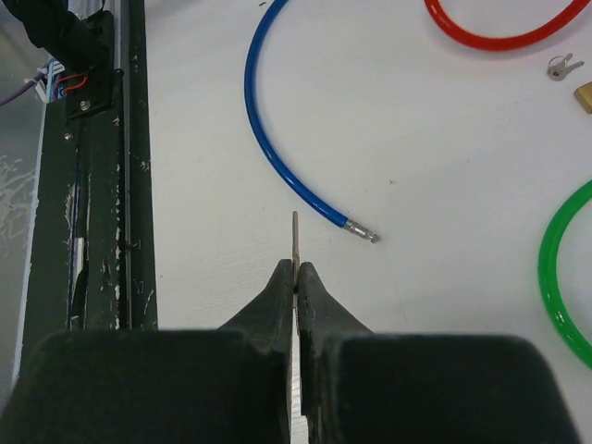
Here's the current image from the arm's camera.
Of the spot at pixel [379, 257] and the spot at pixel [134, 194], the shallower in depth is the spot at pixel [379, 257].
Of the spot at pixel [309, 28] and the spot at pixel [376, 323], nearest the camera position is the spot at pixel [376, 323].
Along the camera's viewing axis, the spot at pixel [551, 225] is 304 mm out.
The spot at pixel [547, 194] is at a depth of 321 mm.
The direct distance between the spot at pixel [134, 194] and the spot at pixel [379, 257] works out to 308 mm.
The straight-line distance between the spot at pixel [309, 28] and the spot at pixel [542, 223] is 354 mm.
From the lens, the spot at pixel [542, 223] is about 314 mm away.
